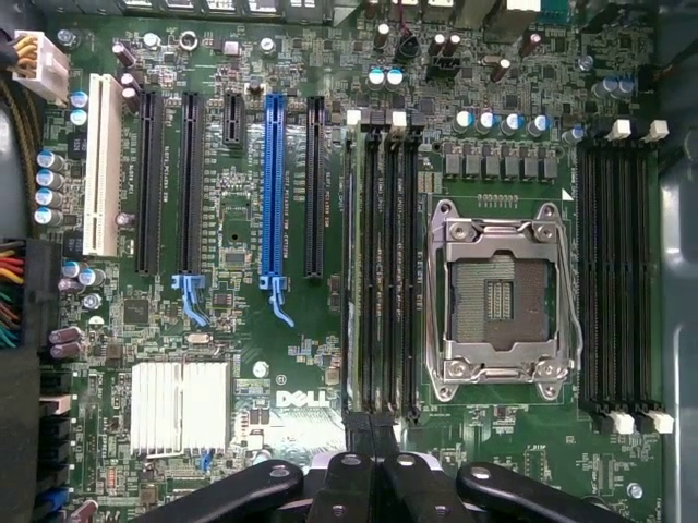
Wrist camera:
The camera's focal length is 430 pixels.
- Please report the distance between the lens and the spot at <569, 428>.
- Looks like 22.5 centimeters.
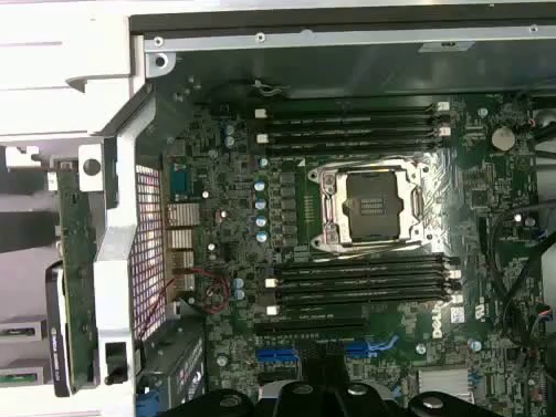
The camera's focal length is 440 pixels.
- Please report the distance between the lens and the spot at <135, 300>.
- Looks like 26.4 centimeters.
